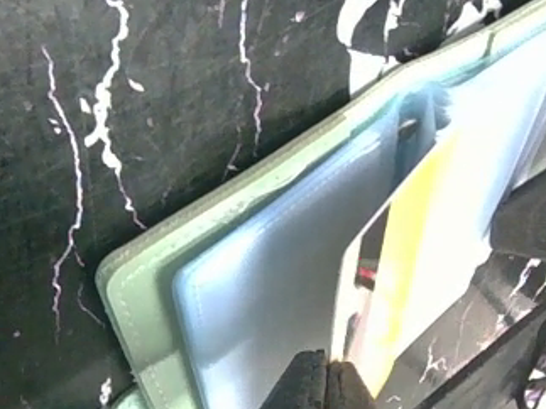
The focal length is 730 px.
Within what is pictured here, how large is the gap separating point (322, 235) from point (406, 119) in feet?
0.10

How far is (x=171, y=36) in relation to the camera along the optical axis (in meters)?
0.11

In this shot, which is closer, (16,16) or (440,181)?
(16,16)

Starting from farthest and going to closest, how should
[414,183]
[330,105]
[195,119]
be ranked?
[414,183], [330,105], [195,119]

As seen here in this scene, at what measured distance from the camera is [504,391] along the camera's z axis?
0.43 metres

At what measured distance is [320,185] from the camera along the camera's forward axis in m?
0.15

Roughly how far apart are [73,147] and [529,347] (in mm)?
363

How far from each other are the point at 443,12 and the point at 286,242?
60mm

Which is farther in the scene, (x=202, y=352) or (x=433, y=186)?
(x=433, y=186)

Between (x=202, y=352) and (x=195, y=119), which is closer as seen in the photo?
(x=195, y=119)

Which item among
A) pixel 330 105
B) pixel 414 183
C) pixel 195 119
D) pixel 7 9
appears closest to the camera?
pixel 7 9

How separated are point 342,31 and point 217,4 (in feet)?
0.10

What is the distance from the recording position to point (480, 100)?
169 mm

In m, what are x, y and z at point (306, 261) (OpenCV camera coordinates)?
(0.008, 0.013, 0.163)

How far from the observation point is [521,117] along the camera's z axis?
19.6cm

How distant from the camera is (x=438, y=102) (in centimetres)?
16.0

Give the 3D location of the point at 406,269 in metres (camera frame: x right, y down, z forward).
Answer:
(0.036, 0.017, 0.193)

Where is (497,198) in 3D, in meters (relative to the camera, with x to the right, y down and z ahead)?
(0.070, -0.002, 0.223)

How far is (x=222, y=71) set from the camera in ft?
0.41

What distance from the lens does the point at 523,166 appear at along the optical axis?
22.6 centimetres

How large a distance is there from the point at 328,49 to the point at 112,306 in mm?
61

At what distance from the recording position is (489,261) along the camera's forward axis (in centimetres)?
27.4

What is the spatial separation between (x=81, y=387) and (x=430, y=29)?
0.10 metres
